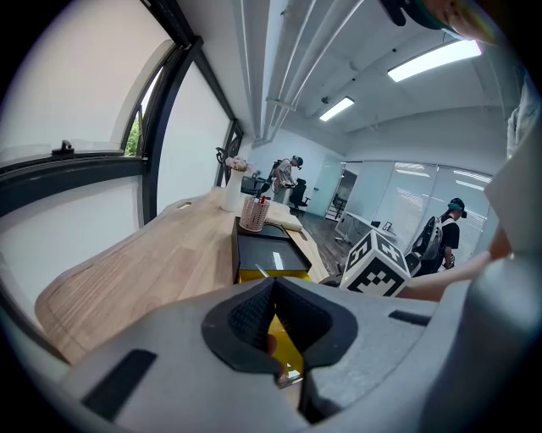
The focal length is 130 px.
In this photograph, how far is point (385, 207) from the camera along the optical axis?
2389 millimetres

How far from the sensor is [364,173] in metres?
3.202

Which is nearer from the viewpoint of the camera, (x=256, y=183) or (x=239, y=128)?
(x=239, y=128)

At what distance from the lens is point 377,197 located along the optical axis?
8.760 ft

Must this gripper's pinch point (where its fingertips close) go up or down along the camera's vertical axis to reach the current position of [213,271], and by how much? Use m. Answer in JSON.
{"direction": "down", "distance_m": 0.096}

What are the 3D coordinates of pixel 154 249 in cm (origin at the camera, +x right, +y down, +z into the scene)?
(-33.5, 9.6, 28.5)

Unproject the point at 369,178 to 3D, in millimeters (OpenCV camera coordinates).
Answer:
(2730, -1030, 2998)

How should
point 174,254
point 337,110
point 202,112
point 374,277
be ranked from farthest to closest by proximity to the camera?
point 337,110 → point 202,112 → point 174,254 → point 374,277

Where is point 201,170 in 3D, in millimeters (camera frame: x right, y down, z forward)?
(-906, -583, 1475)

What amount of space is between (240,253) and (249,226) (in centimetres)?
11.2

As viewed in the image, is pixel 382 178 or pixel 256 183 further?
pixel 256 183

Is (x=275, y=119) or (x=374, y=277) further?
(x=275, y=119)

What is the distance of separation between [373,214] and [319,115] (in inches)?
134.70

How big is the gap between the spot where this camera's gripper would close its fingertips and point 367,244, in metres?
0.124

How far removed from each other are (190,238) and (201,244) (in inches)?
1.86

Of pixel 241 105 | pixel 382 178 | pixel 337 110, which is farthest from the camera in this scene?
pixel 382 178

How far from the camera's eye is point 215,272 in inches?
12.01

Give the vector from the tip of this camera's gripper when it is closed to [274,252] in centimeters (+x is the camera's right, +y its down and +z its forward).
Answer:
(0.1, 5.7, 26.4)

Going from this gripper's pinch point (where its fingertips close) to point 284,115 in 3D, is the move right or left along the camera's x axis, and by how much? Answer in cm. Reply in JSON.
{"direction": "right", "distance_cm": 21.8}

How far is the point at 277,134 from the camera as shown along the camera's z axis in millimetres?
3778

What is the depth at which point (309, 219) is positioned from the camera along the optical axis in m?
4.085

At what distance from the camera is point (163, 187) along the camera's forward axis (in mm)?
804

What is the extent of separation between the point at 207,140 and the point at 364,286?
1864 mm

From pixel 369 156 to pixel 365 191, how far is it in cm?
109.1

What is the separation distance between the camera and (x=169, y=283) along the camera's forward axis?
222 mm

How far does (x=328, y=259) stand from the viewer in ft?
6.847

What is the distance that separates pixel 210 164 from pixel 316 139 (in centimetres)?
377.0
